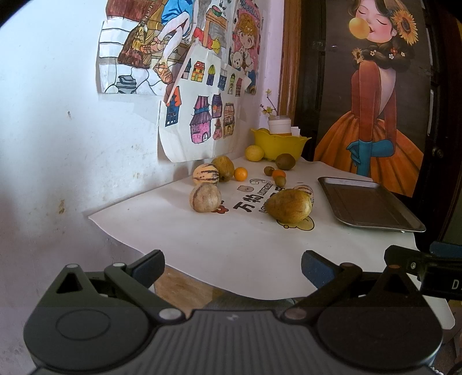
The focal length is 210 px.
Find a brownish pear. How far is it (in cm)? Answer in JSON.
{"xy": [288, 206], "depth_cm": 29.7}
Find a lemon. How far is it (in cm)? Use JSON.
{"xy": [255, 153], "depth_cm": 68.3}
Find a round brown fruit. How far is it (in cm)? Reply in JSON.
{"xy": [204, 197], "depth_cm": 31.0}
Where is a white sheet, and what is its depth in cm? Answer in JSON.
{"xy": [231, 239], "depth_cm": 26.6}
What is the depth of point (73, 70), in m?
0.175
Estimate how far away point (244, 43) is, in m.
0.551
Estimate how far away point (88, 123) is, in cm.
22.8
